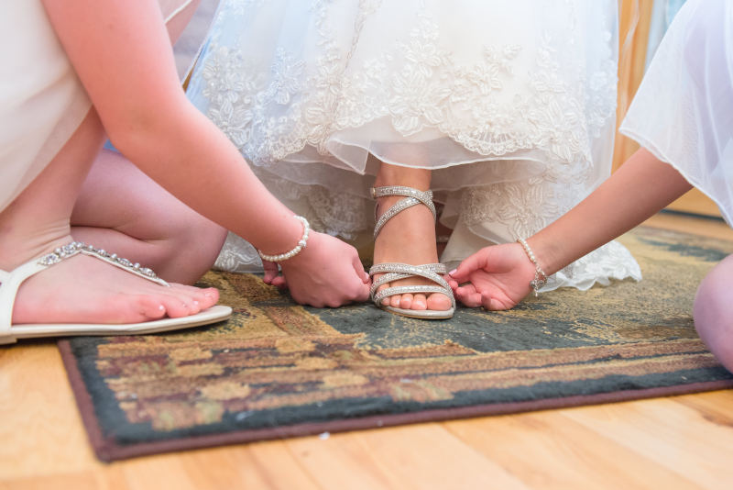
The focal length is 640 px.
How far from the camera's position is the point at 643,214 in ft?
2.63

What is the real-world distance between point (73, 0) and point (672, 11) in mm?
2402

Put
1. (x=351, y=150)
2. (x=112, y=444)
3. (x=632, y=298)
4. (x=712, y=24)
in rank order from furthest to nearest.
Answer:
1. (x=632, y=298)
2. (x=351, y=150)
3. (x=712, y=24)
4. (x=112, y=444)

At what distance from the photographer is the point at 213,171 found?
0.66 meters

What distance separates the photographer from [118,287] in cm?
69

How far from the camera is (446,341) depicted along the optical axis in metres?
0.71

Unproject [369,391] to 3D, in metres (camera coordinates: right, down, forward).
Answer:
(0.00, 0.12, 0.54)

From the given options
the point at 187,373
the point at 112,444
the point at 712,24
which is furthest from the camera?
the point at 712,24

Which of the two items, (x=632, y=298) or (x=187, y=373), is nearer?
(x=187, y=373)

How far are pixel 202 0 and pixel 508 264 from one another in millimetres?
575

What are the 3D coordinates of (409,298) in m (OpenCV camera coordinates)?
(0.05, 0.07, 0.82)

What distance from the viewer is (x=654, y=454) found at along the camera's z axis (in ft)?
1.66

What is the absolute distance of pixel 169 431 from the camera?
1.48 ft

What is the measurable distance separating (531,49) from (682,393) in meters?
0.47

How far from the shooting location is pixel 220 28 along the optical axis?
1.06 m

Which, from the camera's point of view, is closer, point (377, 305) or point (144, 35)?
point (144, 35)

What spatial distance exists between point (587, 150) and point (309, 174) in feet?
1.40

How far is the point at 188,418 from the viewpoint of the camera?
0.47 m

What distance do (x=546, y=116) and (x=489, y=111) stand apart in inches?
3.3

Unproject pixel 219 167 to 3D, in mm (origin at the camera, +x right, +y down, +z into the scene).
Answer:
(-151, -80, 659)

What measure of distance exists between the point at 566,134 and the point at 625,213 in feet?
0.44

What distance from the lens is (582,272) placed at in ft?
3.67

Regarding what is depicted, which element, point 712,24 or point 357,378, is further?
point 712,24
